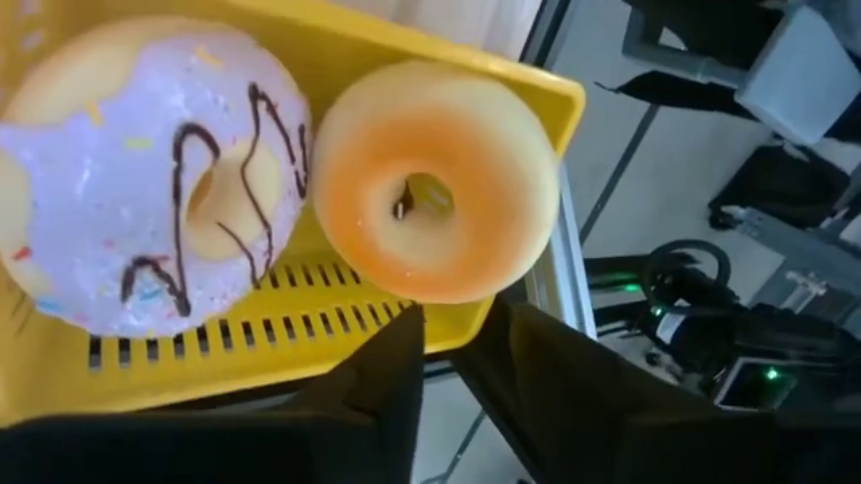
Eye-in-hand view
What direction, left or right, puts the gripper in line with the lavender-frosted donut at (148, 209)?
Left
Relative to where the hand is now, is the yellow basket at (540, 100) left or right?
Right
How much do I need to move up or down, in my own frame, to center the gripper on the yellow basket at (540, 100)? No need to be exact.
Up by 0.05 m
In its own camera frame, must the tool tip rise or drop to point straight at the lavender-frosted donut at (148, 209)?
Up
how far ahead along the gripper direction is the yellow basket at (540, 100)
No need to be exact.
0.05 m
